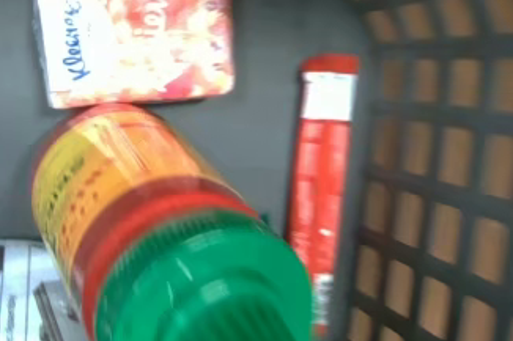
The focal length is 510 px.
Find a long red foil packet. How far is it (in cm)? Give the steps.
Pixel: (331, 71)
Opposite edges: (292, 190), (342, 196)
Size in pixels = √((342 - 292)² + (196 - 190)²) = 50 px
Real size ≈ 2.6 cm
Distance = focal length · real size / size in pixels = 510 · 2.6 / 50 = 26.5 cm
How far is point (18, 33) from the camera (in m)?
0.204
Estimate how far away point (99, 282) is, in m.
0.101
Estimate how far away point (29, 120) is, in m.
0.209
